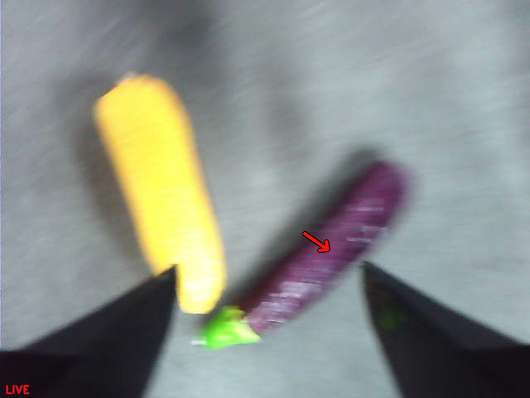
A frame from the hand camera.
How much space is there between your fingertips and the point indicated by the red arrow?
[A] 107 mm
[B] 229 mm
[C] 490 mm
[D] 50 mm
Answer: A
